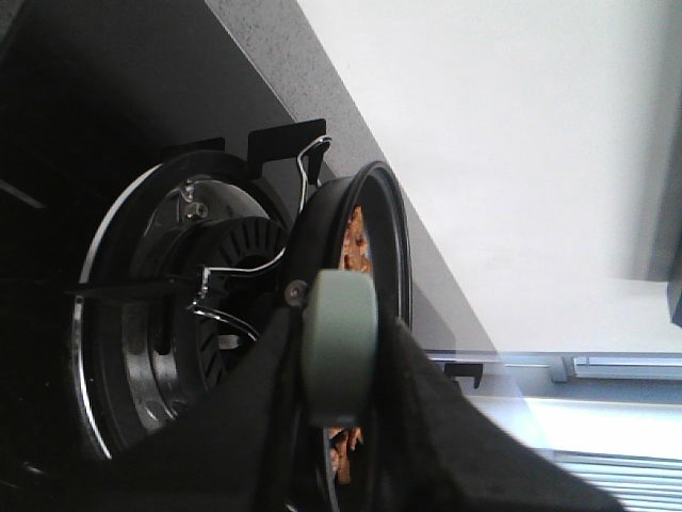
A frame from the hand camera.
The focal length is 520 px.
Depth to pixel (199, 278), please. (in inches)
Somewhere near 7.1 in.
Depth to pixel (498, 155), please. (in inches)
Somewhere near 22.2 in.
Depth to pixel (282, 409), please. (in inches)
Somewhere near 3.3 in.
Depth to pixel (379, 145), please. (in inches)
Somewhere near 22.6 in.
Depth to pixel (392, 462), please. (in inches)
Somewhere near 3.2 in.
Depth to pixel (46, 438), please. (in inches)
Somewhere near 7.6 in.
